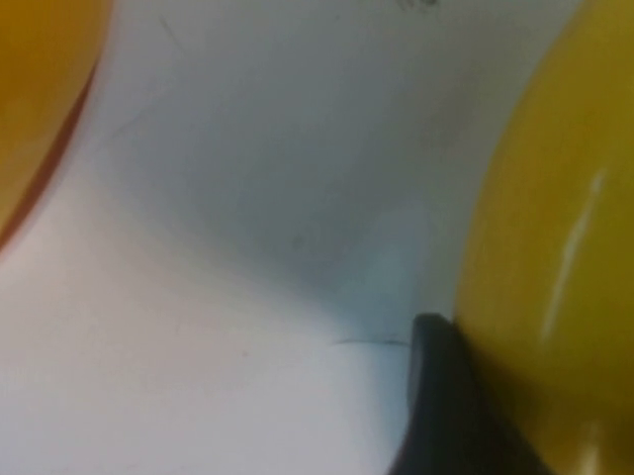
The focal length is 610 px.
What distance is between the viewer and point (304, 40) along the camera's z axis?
12.2 centimetres

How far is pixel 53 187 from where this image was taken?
13.0 cm

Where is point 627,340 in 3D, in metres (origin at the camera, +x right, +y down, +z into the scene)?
(0.049, 0.016, 0.097)

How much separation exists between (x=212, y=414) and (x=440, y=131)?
0.081 m

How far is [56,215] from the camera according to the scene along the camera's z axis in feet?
0.429

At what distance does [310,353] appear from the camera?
0.137 metres

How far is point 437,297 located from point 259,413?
0.049 m

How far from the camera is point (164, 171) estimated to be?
12.8 centimetres

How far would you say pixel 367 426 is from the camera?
0.462 feet

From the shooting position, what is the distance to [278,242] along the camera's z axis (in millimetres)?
131

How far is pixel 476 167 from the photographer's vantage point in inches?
4.98

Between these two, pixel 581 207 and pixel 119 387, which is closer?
pixel 581 207

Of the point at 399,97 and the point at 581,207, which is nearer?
the point at 581,207

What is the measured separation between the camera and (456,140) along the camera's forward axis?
0.125 meters

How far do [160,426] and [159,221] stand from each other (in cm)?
4.9

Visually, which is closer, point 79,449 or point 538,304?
point 538,304

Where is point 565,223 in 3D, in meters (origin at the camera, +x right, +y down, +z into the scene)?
(0.039, -0.002, 0.096)

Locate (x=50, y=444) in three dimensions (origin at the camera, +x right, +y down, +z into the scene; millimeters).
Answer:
(-63, 49, 144)

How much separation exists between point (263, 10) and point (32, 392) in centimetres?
9.8
